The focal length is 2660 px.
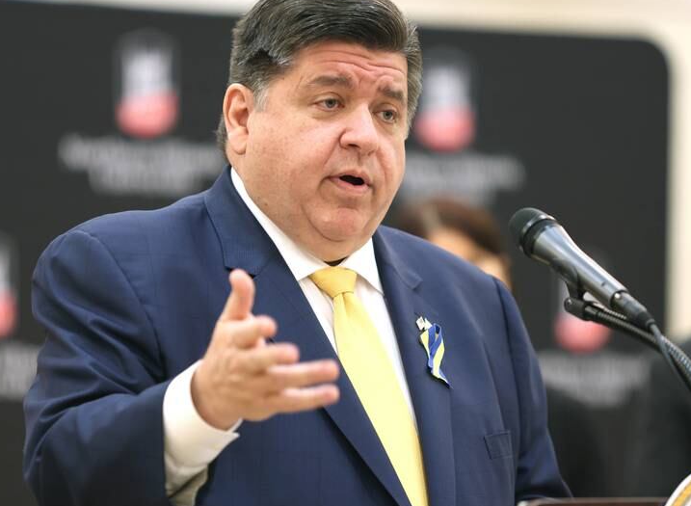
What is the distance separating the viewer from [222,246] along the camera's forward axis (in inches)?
193

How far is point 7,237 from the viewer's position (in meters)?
9.93

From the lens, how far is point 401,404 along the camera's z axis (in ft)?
16.0

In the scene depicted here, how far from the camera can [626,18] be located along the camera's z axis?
41.8ft

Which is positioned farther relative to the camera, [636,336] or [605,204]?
[605,204]

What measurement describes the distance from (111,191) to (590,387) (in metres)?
2.49

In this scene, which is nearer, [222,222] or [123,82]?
[222,222]

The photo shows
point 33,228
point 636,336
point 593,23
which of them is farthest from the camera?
point 593,23

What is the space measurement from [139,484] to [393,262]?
145 cm

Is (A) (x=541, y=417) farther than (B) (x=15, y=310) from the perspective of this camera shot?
No

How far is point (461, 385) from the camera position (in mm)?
5088

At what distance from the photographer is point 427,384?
492 centimetres

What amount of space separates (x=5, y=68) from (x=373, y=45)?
17.0ft

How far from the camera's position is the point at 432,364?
4983mm

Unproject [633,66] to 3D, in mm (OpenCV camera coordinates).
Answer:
(1270, -820, 11712)

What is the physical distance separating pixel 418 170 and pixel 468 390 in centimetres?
588

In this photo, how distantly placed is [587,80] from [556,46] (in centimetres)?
21

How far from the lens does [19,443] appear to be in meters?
9.91

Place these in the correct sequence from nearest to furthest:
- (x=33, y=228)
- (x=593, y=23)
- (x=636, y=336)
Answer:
(x=636, y=336), (x=33, y=228), (x=593, y=23)

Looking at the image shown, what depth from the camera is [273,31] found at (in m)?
4.88

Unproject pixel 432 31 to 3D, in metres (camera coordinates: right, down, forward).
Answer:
(0.36, -0.92, 11.04)

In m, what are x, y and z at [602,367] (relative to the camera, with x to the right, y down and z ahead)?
(1.12, 0.50, 11.52)

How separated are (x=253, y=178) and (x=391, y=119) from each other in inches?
11.8
